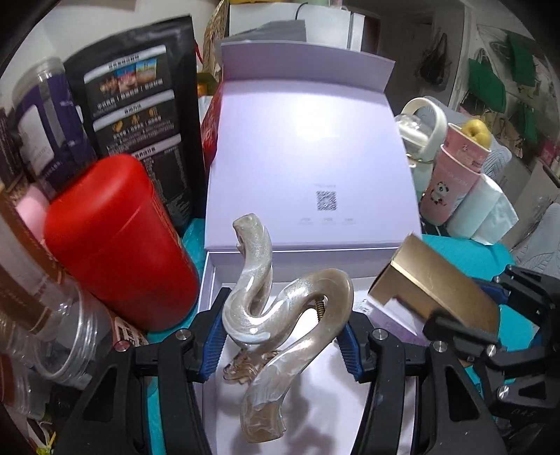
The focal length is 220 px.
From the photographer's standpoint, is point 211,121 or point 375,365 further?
point 211,121

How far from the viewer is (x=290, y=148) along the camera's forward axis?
0.203 m

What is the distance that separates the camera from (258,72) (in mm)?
215

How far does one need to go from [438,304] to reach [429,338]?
0.023 meters

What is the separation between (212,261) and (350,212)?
138 mm

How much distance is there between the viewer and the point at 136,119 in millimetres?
149

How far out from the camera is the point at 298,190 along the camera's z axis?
0.196 m

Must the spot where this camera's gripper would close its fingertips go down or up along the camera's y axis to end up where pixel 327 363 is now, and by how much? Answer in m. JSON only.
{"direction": "down", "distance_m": 0.083}

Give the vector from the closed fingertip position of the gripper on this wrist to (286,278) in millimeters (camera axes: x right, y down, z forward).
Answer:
(8, 9, 90)

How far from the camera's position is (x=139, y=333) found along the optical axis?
15.4 cm

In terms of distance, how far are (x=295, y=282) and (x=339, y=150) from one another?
0.533ft

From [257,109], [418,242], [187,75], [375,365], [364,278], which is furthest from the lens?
[364,278]

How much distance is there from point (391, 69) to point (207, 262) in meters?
0.328

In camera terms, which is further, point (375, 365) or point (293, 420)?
point (293, 420)

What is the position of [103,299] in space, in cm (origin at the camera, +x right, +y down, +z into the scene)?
(-13.3, 4.7, 11.8)

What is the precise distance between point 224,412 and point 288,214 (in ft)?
0.626

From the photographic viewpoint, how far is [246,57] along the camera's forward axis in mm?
193

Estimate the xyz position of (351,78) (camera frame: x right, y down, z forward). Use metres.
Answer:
(0.098, -0.213, 0.218)

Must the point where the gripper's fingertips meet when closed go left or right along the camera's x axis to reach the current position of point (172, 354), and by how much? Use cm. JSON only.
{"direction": "left", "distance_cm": 3.8}

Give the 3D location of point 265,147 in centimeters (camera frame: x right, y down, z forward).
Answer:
(-1.3, -8.9, 20.1)

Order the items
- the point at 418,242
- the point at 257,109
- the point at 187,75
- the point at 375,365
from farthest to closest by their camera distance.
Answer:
the point at 257,109
the point at 187,75
the point at 418,242
the point at 375,365

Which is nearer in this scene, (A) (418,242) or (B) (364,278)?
(A) (418,242)

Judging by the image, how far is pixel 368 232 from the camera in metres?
0.193

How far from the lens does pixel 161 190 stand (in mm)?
202

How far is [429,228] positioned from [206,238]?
1.175 ft

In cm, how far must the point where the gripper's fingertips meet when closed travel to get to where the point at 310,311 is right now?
9.1

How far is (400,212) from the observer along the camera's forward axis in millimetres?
199
